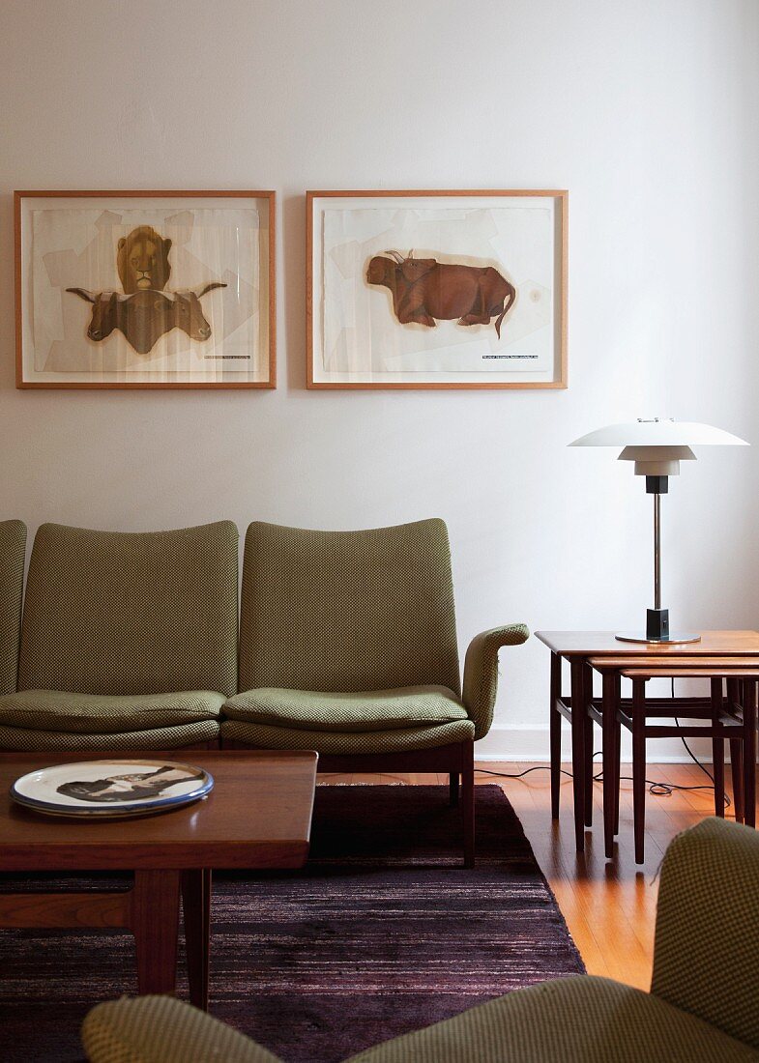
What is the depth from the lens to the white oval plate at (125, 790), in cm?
181.8
